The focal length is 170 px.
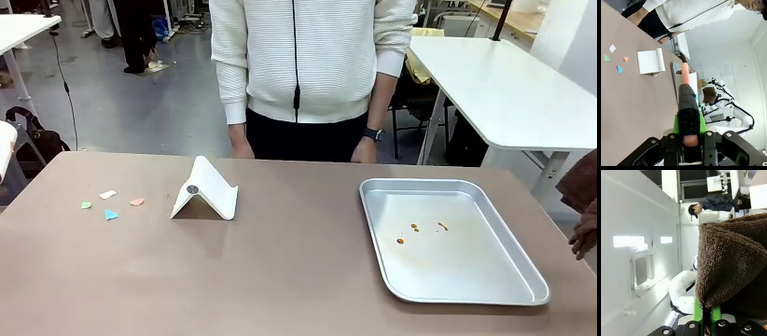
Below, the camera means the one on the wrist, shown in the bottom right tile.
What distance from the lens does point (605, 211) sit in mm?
2283

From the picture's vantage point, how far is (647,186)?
369.6 centimetres

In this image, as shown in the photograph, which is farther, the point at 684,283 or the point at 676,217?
the point at 676,217

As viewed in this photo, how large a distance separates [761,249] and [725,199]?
2486 millimetres

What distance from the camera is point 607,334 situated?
2.090 metres

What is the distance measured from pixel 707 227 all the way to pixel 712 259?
0.077 ft

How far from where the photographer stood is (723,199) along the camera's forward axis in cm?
240.9

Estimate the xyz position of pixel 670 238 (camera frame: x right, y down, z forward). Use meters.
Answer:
(-0.403, -0.435, 5.167)

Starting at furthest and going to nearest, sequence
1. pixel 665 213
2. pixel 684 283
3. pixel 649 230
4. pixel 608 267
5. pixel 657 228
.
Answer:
pixel 665 213 → pixel 657 228 → pixel 649 230 → pixel 608 267 → pixel 684 283

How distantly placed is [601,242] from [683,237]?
421.8 centimetres

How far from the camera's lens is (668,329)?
10.0 centimetres

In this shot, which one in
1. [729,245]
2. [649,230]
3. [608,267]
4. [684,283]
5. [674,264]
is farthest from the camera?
[674,264]

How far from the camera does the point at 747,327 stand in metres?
0.093

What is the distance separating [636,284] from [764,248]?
10.320 feet

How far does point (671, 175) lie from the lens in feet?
18.651

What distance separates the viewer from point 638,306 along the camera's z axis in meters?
3.074

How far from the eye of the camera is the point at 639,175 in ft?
10.915

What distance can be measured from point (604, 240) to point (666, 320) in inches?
115.97

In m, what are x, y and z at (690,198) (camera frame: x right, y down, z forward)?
(0.274, -2.033, 6.278)

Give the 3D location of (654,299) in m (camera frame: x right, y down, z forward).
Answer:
(-0.658, 1.068, 3.813)

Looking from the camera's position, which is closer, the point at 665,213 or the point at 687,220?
the point at 665,213

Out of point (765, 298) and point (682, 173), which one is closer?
point (765, 298)

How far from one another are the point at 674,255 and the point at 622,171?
3206 mm
